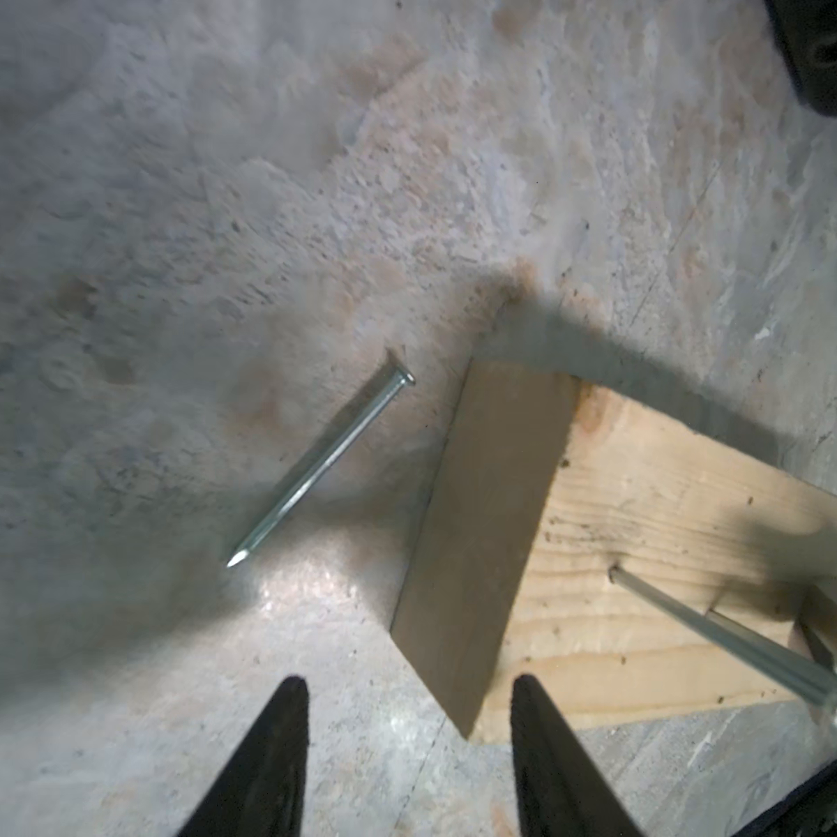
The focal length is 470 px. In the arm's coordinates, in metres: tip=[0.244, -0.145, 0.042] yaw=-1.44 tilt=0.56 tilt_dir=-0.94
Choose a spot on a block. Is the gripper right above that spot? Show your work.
Block: at (616, 522)
Going straight down, the gripper lands at: (349, 605)
Gap right in the image ≈ 0.053 m
Gap up in the image ≈ 0.025 m
Image right, in the arm's axes = (cos(yaw), sin(yaw)) = (cos(-1.44), sin(-1.44)) = (0.130, -0.991)
Image up, in the arm's axes = (-sin(yaw), cos(yaw)) = (0.991, 0.130)
Move = gap right × image right + gap up × image up = 0.053 × (0.130, -0.991) + 0.025 × (0.991, 0.130) = (0.032, -0.049) m
Goal = tip + move = (0.244, -0.145) + (0.032, -0.049) = (0.276, -0.194) m
Length of the move = √(0.032² + (-0.049)²) = 0.059 m
Lined up (within 0.02 m)? 0.059 ≥ 0.02, so no
